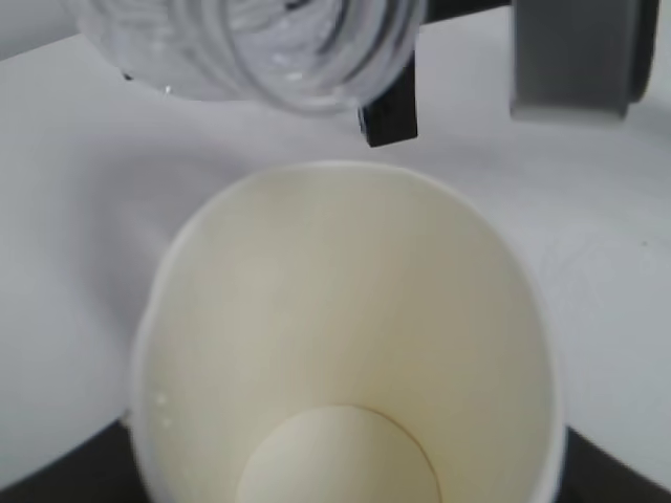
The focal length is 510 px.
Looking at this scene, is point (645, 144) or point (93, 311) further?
point (645, 144)

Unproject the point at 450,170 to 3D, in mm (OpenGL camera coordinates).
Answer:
(69, 39, -312)

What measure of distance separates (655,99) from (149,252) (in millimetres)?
365

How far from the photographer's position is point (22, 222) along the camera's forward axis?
269 mm

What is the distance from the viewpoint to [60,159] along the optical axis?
30.6 centimetres

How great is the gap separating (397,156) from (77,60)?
254 millimetres

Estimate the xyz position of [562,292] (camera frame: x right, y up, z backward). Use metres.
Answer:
(0.109, -0.028, -0.248)

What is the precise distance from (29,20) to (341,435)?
0.401m

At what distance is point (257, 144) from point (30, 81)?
178 mm

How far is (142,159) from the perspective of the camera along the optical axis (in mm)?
308

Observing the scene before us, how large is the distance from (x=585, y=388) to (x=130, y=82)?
13.35 inches

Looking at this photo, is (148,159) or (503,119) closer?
(148,159)

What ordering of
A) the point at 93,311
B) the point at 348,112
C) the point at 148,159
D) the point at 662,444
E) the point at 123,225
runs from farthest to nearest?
the point at 348,112 → the point at 148,159 → the point at 123,225 → the point at 93,311 → the point at 662,444

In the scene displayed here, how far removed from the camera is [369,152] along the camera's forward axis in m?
0.322

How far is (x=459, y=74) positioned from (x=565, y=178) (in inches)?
5.05

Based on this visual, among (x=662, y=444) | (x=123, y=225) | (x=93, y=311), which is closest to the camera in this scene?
(x=662, y=444)

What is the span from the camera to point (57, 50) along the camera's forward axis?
0.397 meters

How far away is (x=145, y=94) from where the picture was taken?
1.176 ft

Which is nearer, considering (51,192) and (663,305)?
(663,305)

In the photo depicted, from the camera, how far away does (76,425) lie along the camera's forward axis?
19.5cm

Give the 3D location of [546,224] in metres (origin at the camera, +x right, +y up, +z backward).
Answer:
(0.115, 0.005, -0.282)

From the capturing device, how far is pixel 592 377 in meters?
0.217

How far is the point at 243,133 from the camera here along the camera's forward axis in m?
0.331
